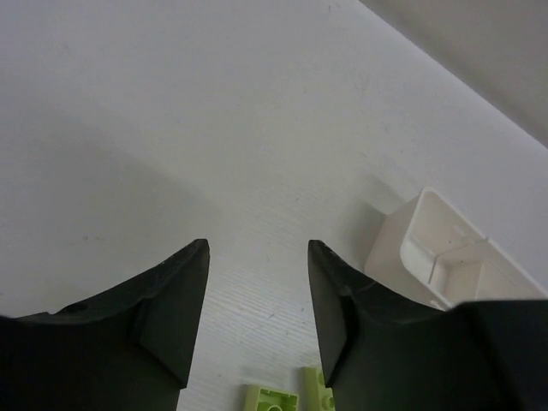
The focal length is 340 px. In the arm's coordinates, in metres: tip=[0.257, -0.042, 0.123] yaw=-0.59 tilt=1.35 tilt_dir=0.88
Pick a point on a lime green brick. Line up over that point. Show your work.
Lime green brick: pixel (261, 398)
Where the gripper would land: (198, 295)
Gap right in the picture ≈ 0.046 m
Gap up in the picture ≈ -0.068 m
Picture right, in the arm's axes = (cos(yaw), sin(yaw)) = (cos(-0.59), sin(-0.59)) = (0.831, -0.556)
Picture up, in the arm's axes = (-sin(yaw), cos(yaw)) = (0.556, 0.831)
Move = gap right × picture right + gap up × picture up = 0.046 × (0.831, -0.556) + (-0.068) × (0.556, 0.831) = (0.000, -0.082) m
Target = tip + move = (0.257, -0.042) + (0.000, -0.082) = (0.257, -0.124) m
Length of the move = √(0.000² + (-0.082)²) = 0.082 m
Already lined up (within 0.02 m)? 0.082 ≥ 0.02, so no
